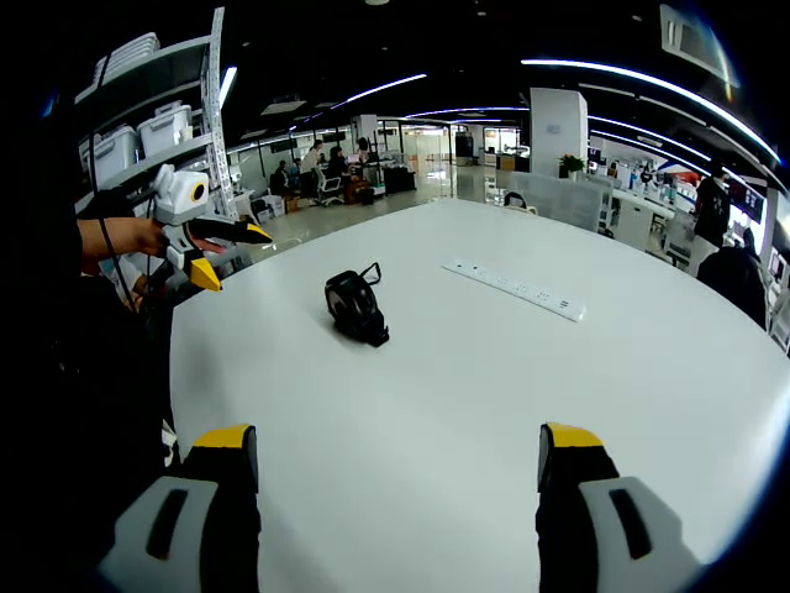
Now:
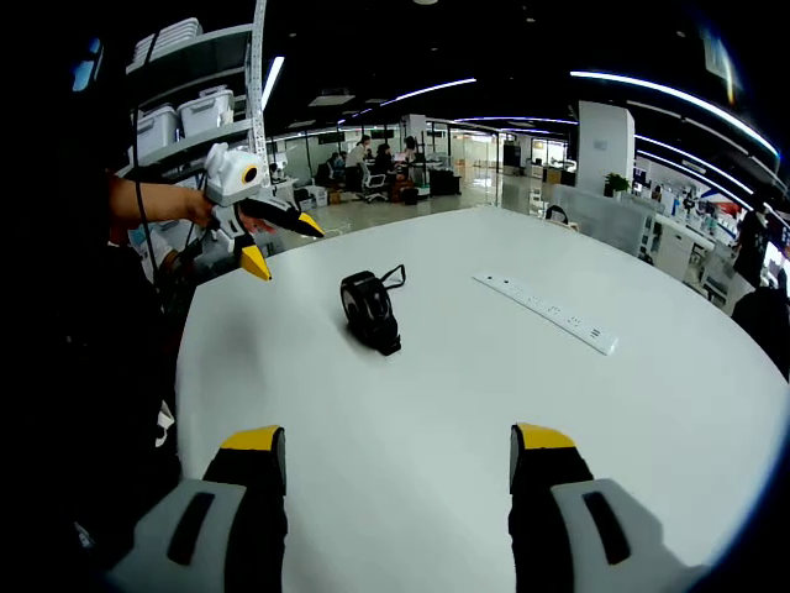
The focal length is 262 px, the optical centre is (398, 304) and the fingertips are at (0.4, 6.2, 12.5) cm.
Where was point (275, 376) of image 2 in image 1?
[271, 379]
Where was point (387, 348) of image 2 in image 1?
[376, 340]
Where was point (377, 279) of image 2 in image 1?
[359, 277]
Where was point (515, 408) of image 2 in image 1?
[501, 388]
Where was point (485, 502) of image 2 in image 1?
[486, 486]
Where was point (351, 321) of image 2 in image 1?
[337, 319]
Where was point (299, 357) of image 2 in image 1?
[292, 359]
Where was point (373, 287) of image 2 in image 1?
[357, 284]
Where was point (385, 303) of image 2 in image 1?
[371, 298]
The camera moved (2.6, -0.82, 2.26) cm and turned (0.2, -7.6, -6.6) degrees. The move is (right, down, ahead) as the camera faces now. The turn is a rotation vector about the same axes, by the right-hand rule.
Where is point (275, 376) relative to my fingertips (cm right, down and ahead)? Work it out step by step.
In image 1: (271, 379)
Lens distortion: significant, but it mostly cancels in the depth
Without the rotation = (271, 379) rotated by (-0.2, 7.6, 6.6) degrees = (304, 364)
Disparity in x = 304 - 275 = 29 px
Pixels from centre = 304 - 398 = -94 px
Depth = (focal length × move right - pixels from centre × move ahead) / disparity = (262 × 2.6 - (-94) × 2.26) / 29 = (681.2 - (-212.44)) / 29 = 893.64 / 29 = 30.8 cm
Right of the camera ≈ -16.1 cm
Down from the camera ≈ 9.4 cm
Offset = (right, down, depth) - fingertips = (-16.1, 9.4, 30.8) - (0.4, 6.2, 12.5) = (-16.5, 3.2, 18.3) cm
Between the fingers? no
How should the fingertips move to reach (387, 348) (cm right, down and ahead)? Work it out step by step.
In image 1: (376, 340)
Lens distortion: small
Without the rotation = (376, 340) rotated by (-0.2, 7.6, 6.6) degrees = (407, 340)
Disparity in x = 407 - 387 = 20 px
Pixels from centre = 407 - 398 = 9 px
Depth = (focal length × move right - pixels from centre × move ahead) / disparity = (262 × 2.6 - 9 × 2.26) / 20 = (681.2 - 20.34) / 20 = 660.86 / 20 = 33.0 cm
Right of the camera = (x - centre x) × depth / focal length = (387 - 398) × 33.0 / 262 = -1.4 cm
Down from the camera = (y - centre y) × depth / focal length = (348 - 304) × 33.0 / 262 = 5.5 cm
Offset = (right, down, depth) - fingertips = (-1.4, 5.5, 33.0) - (0.4, 6.2, 12.5) = (-1.8, -0.7, 20.5) cm
Between the fingers? no
